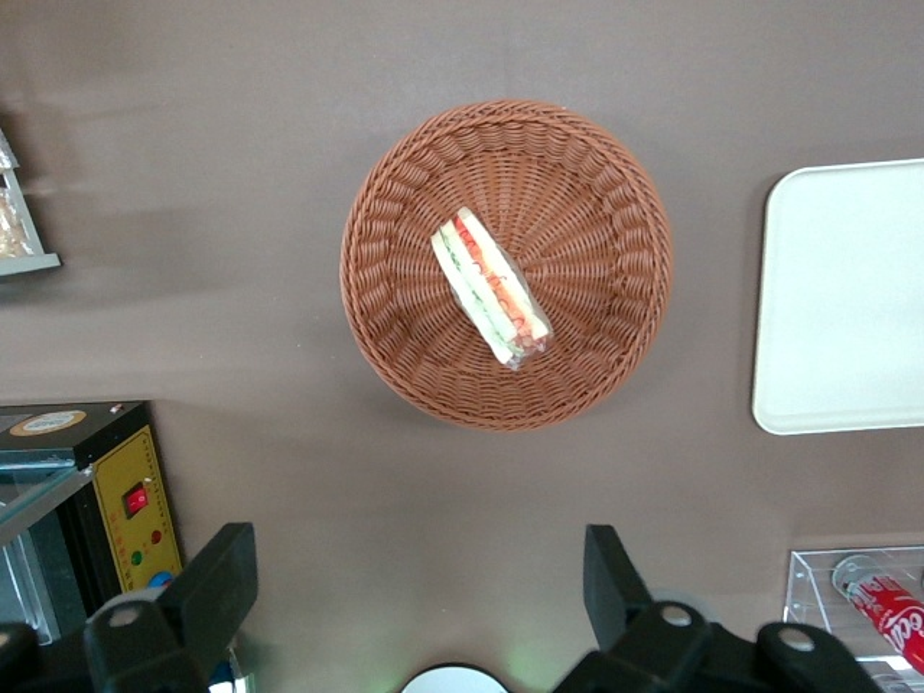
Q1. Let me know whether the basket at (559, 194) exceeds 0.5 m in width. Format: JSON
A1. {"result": false}

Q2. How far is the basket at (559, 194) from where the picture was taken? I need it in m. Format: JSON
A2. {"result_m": 0.516}

